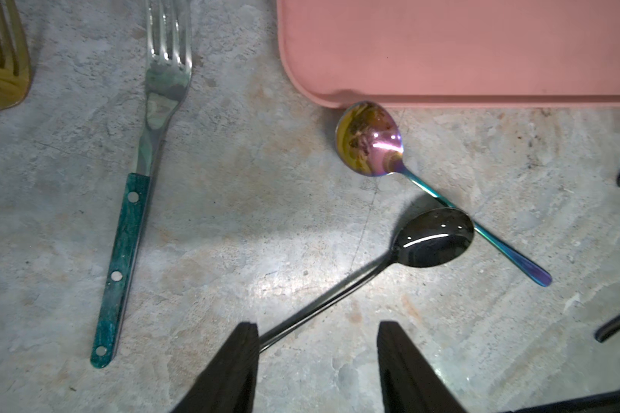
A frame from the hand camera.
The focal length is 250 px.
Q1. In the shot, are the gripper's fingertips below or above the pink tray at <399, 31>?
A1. The gripper's fingertips appear below the pink tray at <399, 31> in the shot.

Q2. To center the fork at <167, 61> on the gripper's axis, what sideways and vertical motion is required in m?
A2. Getting the TCP in line with the fork at <167, 61> takes 0.089 m to the left and 0.083 m up.

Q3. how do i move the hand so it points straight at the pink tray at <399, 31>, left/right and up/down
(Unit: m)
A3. In the wrist camera view, aligning the jaws with the pink tray takes a move of 0.053 m to the right and 0.099 m up.

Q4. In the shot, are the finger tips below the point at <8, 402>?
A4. No.

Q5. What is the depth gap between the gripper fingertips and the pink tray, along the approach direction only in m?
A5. The fingertips would draw level with the pink tray after a forward move of 0.128 m.

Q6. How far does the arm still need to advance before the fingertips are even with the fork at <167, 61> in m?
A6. Along the tool axis, the fork at <167, 61> sits beyond the tool tip by 0.103 m.

